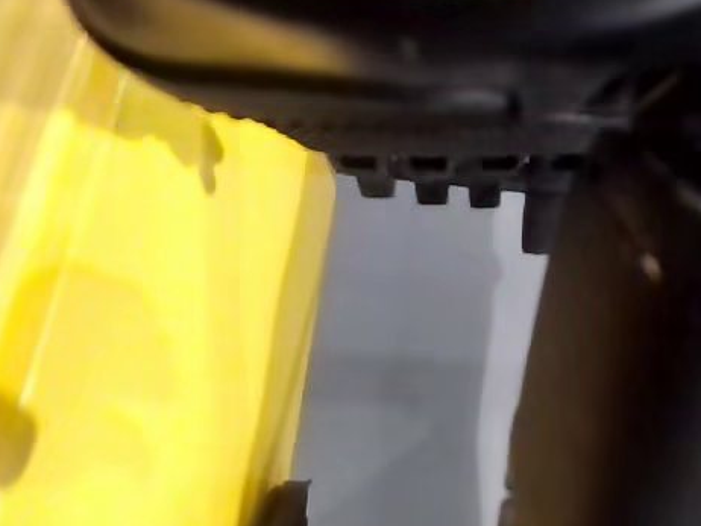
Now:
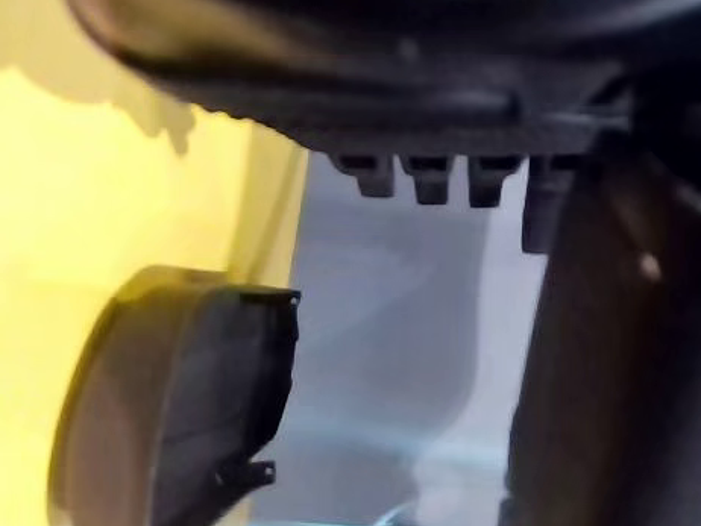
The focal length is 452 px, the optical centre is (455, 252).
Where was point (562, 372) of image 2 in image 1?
on the gripper
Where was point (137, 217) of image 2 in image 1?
[212, 449]
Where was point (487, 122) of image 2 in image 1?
on the gripper
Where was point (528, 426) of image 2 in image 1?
on the gripper
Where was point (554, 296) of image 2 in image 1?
on the gripper
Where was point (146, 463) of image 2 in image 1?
out of view
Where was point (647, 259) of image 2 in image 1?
on the gripper
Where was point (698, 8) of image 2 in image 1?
on the gripper
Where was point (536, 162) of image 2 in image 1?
on the gripper
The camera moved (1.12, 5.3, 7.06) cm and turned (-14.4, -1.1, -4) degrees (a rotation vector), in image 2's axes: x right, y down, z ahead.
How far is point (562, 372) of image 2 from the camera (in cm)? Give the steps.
Match in image 1: it moves with the camera, so can't triangulate
Depth: about 6.4 cm
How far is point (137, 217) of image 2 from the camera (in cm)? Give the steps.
Match in image 1: (212, 449)
Lens distortion: small
With the camera's turn undone = (212, 449) rotated by (14.4, 1.1, 4) degrees = (231, 308)
Shift in x = 231 - 137 = 94 px
Pixels from centre = 231 - 455 = -224 px
Depth = (focal length * move right - pixels from centre * move ahead) / shift = (452 * 1.12 - (-224) * 7.06) / 94 = (506.24 - (-1581.44)) / 94 = 2087.68 / 94 = 22.2 cm
